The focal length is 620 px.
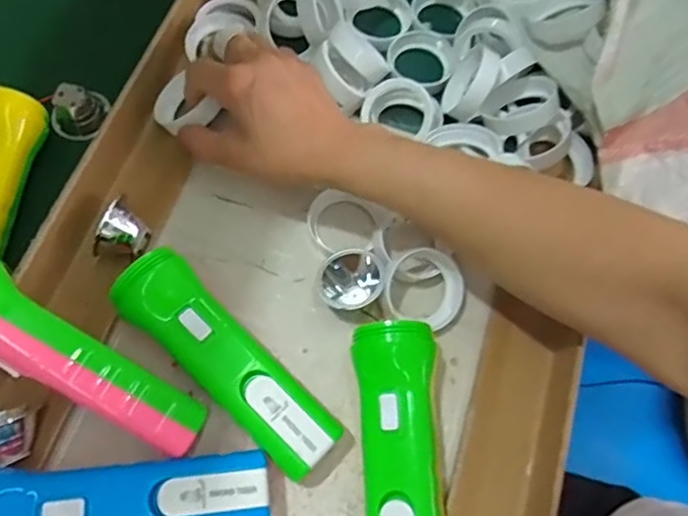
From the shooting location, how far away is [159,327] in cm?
36.1

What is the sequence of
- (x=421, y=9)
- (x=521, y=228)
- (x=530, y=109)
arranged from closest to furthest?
1. (x=521, y=228)
2. (x=530, y=109)
3. (x=421, y=9)

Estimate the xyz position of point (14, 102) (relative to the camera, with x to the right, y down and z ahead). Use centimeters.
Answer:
(-22.9, -10.8, 42.6)

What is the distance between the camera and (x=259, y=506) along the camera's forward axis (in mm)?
335

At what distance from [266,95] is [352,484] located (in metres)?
0.239

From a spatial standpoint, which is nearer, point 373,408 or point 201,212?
point 373,408

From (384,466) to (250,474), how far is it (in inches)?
2.90

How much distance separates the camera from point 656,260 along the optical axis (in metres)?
0.294

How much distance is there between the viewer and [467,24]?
485mm

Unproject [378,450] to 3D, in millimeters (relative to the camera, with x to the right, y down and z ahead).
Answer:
(19, 107, 345)

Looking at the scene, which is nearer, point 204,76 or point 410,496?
point 410,496

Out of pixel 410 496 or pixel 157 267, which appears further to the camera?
pixel 157 267

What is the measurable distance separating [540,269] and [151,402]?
0.219 meters

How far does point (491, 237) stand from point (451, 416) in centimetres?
12.5

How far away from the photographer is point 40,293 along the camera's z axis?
1.237 ft

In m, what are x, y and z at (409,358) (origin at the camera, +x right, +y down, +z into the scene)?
(0.038, 0.058, 0.359)

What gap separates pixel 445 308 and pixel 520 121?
0.151 m

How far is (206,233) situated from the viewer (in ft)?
1.388

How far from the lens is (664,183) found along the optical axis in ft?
1.256

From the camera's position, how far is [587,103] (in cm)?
43.3

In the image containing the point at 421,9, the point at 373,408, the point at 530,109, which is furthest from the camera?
the point at 421,9

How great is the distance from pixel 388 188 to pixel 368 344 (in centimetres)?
9.3

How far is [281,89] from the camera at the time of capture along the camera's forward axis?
14.72 inches
